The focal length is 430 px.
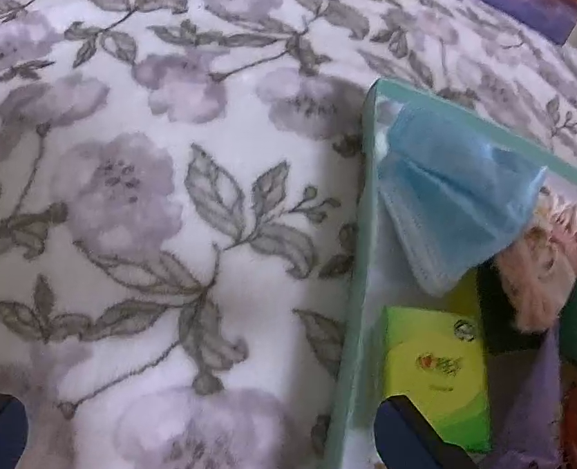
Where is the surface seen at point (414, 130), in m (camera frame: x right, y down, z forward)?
(0.066, -0.053, 0.206)

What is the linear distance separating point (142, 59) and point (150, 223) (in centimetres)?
11.5

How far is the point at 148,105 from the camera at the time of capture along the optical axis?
0.717 feet

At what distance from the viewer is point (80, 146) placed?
198 millimetres

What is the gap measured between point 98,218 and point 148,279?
1.55 inches

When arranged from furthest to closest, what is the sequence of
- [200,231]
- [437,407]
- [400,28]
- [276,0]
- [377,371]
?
[400,28], [276,0], [200,231], [377,371], [437,407]

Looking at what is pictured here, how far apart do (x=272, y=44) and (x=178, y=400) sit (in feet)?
0.730

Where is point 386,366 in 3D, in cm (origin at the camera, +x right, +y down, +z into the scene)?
(4.0, 5.0, 15.7)

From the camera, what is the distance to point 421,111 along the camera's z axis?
0.692ft

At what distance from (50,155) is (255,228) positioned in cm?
11.3

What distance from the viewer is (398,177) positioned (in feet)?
0.690

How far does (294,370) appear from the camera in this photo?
0.176 m

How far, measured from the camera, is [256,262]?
0.193 meters

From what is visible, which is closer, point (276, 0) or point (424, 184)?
point (424, 184)

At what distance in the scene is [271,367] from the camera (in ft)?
0.571

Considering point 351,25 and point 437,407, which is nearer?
point 437,407

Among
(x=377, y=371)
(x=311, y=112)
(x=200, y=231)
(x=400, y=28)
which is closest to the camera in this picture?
(x=377, y=371)

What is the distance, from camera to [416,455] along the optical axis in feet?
0.287

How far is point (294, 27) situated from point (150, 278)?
0.204 m

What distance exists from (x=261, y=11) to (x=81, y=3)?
12.5cm

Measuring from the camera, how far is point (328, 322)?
0.189 m

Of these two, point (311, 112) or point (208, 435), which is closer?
point (208, 435)

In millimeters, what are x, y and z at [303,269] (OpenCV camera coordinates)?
(7, 16, 197)
